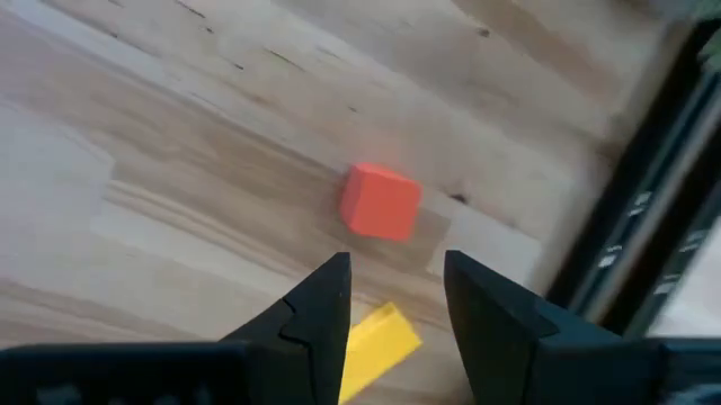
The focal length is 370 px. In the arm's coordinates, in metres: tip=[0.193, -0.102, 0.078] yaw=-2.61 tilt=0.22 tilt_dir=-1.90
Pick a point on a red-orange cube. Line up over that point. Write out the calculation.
Red-orange cube: at (382, 203)
Spot straight below the gripper: (367, 214)
Offset right in the picture: about 0.008 m
Offset up in the picture: about 0.005 m
Picture right, in the arm's axes = (cos(yaw), sin(yaw)) = (cos(-2.61), sin(-2.61)) = (-0.862, -0.507)
Picture up, in the arm's axes = (-sin(yaw), cos(yaw)) = (0.507, -0.862)
Move = offset right * picture right + offset up * picture up = 0.008 * (-0.862, -0.507) + 0.005 * (0.507, -0.862) = (-0.004, -0.008) m
Target = tip + move = (0.193, -0.102) + (-0.004, -0.008) = (0.189, -0.110) m
Distance to move = sqrt((-0.004)^2 + (-0.008)^2) = 0.009 m
Lined up already (within 0.02 m)? 0.009 < 0.02, so yes
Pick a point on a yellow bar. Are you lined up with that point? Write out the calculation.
Yellow bar: at (372, 339)
Spot straight below the gripper: (367, 214)
Offset right in the picture: about 0.005 m
Offset up in the picture: about -0.077 m
Picture right, in the arm's axes = (cos(yaw), sin(yaw)) = (cos(-2.61), sin(-2.61)) = (-0.862, -0.507)
Picture up, in the arm's axes = (-sin(yaw), cos(yaw)) = (0.507, -0.862)
Move = offset right * picture right + offset up * picture up = 0.005 * (-0.862, -0.507) + (-0.077) * (0.507, -0.862) = (-0.043, 0.064) m
Target = tip + move = (0.193, -0.102) + (-0.043, 0.064) = (0.150, -0.038) m
Distance to move = sqrt((-0.043)^2 + 0.064^2) = 0.077 m
Lined up (within 0.02 m)? 0.077 >= 0.02, so no
